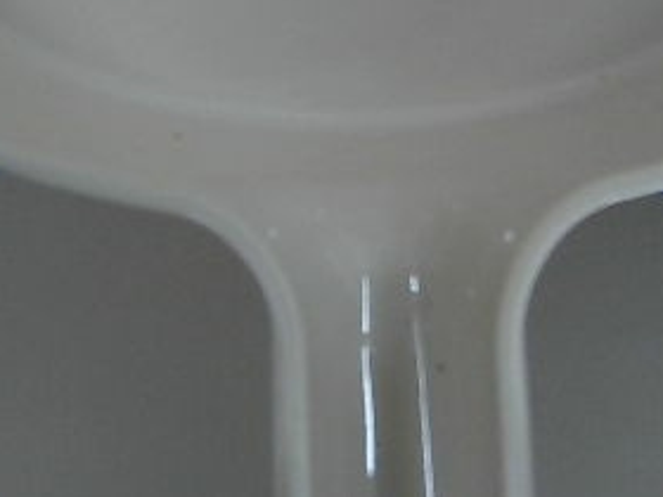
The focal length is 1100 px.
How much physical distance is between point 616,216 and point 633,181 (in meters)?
0.384

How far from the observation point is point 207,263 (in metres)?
0.528

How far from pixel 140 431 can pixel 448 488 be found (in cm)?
46.1

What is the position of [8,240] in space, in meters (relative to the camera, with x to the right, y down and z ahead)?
(-0.152, -0.004, 0.519)

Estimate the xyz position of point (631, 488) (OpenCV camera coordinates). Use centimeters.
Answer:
(16.3, 13.0, 61.5)

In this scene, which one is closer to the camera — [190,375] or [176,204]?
[176,204]

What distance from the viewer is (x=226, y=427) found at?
23.02 inches

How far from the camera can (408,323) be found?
14.8cm

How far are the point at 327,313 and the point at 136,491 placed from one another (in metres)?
0.488

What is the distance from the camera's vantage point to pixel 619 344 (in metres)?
0.560

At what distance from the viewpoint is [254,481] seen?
607mm

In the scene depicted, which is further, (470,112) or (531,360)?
(531,360)

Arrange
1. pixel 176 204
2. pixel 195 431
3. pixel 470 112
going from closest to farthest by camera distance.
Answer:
pixel 176 204 → pixel 470 112 → pixel 195 431

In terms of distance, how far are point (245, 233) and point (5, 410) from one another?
463 mm

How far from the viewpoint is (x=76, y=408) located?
0.575 metres

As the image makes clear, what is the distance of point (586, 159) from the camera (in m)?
0.160

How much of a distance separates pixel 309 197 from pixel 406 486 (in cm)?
4.1

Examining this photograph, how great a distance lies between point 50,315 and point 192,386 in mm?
81

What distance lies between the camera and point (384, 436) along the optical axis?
145mm

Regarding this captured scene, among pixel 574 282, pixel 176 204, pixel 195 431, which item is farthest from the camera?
pixel 195 431

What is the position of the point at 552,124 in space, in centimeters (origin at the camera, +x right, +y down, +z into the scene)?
(3.8, -2.1, 18.8)

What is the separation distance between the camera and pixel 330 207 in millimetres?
153
